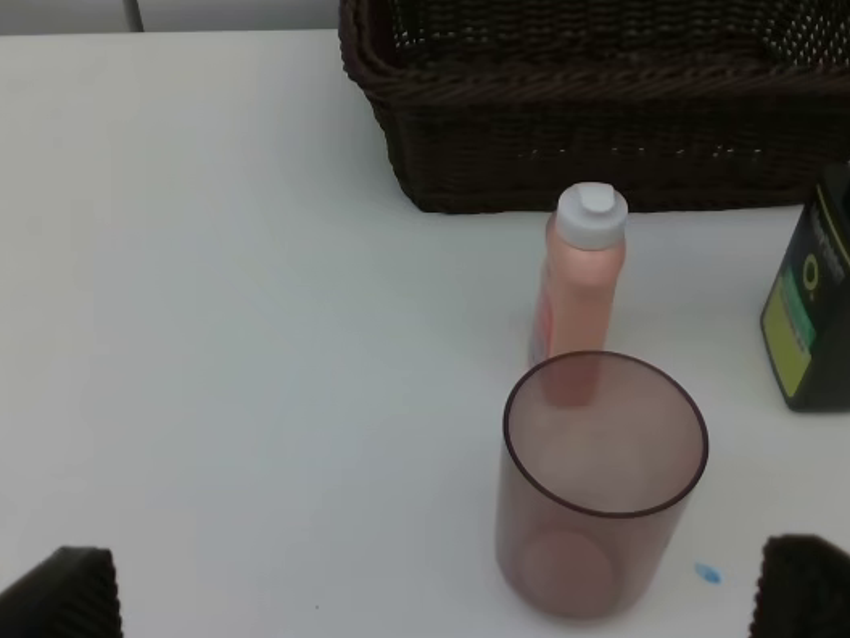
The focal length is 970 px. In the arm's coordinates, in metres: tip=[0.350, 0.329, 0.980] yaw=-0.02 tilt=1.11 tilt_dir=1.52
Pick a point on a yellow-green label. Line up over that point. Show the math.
Yellow-green label: at (796, 303)
Going straight down, the gripper lands: below the picture
Offset right in the picture ≈ 0.185 m
Offset up in the picture ≈ 0.240 m
Picture right, in the arm's axes = (cos(yaw), sin(yaw)) = (cos(-0.02), sin(-0.02)) = (1.000, -0.020)
Picture up, in the arm's axes = (-sin(yaw), cos(yaw)) = (0.020, 1.000)
Move = offset right × picture right + offset up × picture up = 0.185 × (1.000, -0.020) + 0.240 × (0.020, 1.000) = (0.190, 0.236) m
Target = tip + move = (0.350, 0.329) + (0.190, 0.236) = (0.540, 0.565) m
Length of the move = √(0.190² + 0.236²) = 0.303 m
Lined up already (within 0.02 m)? 0.303 ≥ 0.02, so no
